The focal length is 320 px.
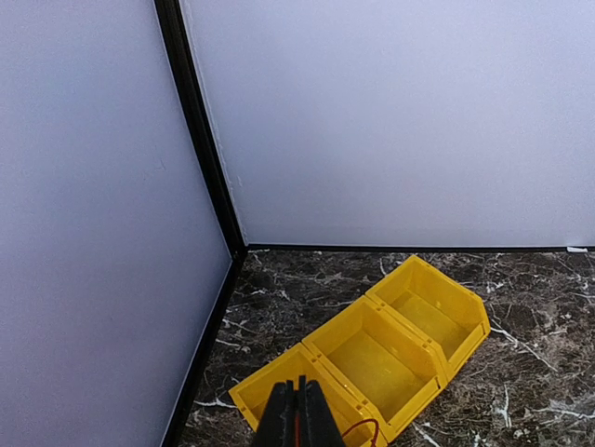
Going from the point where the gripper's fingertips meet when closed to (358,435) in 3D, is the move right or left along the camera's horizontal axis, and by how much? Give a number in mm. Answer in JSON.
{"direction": "right", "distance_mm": 89}

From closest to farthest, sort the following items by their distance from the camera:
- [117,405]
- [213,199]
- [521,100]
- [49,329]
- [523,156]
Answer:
[49,329], [117,405], [521,100], [523,156], [213,199]

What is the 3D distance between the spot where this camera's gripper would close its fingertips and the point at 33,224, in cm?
29.3

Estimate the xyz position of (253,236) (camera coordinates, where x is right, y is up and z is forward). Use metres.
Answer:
(-0.082, -0.025, 0.715)

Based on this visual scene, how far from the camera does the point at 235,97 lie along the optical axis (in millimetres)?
510

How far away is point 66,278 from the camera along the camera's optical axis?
0.912 feet

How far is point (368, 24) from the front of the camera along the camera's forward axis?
1.297 feet

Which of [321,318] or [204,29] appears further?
[321,318]

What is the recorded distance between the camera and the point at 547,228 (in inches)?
21.41

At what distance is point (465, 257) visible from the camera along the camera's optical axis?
578 millimetres

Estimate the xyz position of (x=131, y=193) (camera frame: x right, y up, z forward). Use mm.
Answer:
(-212, 42, 391)

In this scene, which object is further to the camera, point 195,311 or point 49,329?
point 195,311

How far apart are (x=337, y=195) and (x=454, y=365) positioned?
36.7cm

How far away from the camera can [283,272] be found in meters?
0.62

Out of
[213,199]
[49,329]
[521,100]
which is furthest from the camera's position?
[213,199]

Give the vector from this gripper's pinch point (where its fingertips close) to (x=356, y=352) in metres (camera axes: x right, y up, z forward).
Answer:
(0.101, -0.144, 0.370)

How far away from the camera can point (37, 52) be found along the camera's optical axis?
8.44 inches

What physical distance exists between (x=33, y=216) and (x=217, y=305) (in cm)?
44.5

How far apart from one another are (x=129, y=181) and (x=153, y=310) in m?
0.19

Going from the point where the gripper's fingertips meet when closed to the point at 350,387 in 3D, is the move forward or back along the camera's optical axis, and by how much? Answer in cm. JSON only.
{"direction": "forward", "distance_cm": 25.6}

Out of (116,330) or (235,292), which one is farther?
(235,292)

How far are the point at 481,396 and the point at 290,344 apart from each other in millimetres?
316

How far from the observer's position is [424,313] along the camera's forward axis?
494mm

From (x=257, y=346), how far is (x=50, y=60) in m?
0.50

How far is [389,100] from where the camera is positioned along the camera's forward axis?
46.8 cm

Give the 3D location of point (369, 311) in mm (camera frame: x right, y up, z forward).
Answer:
(117, -126, 446)

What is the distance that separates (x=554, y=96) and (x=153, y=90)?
658 millimetres
